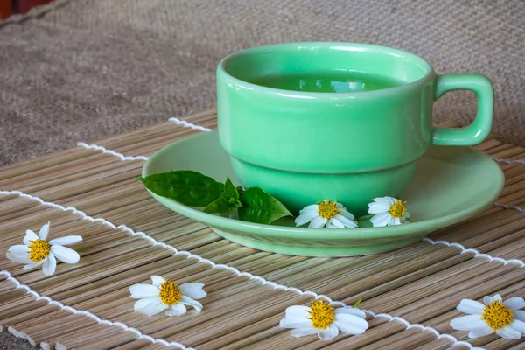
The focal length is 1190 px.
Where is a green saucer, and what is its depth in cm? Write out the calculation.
Pixel: (426, 202)
Edges: (153, 194), (492, 202)
Size in pixels = √((492 - 153)² + (202 - 194)²) = 339 px
Real size ≈ 14.1 cm
Distance from the camera = focal length · real size / size in pixels = 1190 · 14.1 / 339 = 49.5 cm
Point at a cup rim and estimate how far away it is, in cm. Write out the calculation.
Pixel: (324, 45)
Edges: (217, 71), (432, 67)
Size in pixels = √((432 - 217)² + (71 - 67)²) = 215 px
Real size ≈ 8.9 cm
Distance from the camera = focal length · real size / size in pixels = 1190 · 8.9 / 215 = 49.3 cm
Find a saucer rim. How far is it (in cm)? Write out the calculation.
Pixel: (325, 232)
Edges: (147, 190), (488, 206)
Size in pixels = √((488 - 147)² + (206 - 190)²) = 341 px
Real size ≈ 12.8 cm
Distance from the camera = focal length · real size / size in pixels = 1190 · 12.8 / 341 = 44.7 cm
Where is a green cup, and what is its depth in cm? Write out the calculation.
Pixel: (335, 122)
Edges: (220, 122), (490, 116)
Size in pixels = √((490 - 220)² + (122 - 116)²) = 270 px
Real size ≈ 10.8 cm
Distance from the camera = focal length · real size / size in pixels = 1190 · 10.8 / 270 = 47.6 cm
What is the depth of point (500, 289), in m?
0.45
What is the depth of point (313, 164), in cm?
47.0
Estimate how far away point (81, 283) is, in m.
0.46
